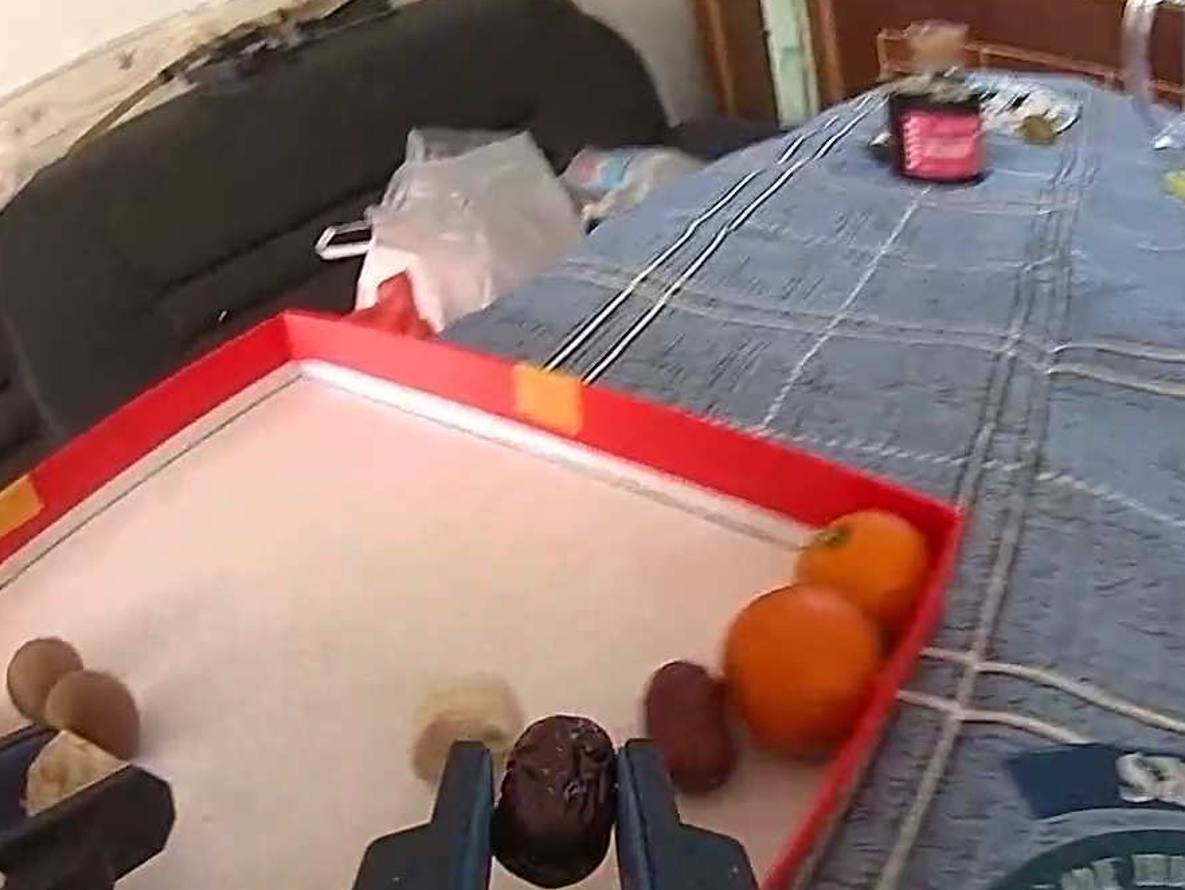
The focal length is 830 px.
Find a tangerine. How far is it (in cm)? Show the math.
Pixel: (798, 659)
Edge pixels: (767, 748), (826, 589)
Span in pixels = sqrt((826 - 767)^2 + (748 - 589)^2) = 170 px
True span ≈ 3.2 cm
Depth = focal length * true span / span in pixels = 830 * 3.2 / 170 = 15.6 cm
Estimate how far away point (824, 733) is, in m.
0.144
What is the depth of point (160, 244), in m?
0.885
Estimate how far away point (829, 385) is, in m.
0.259
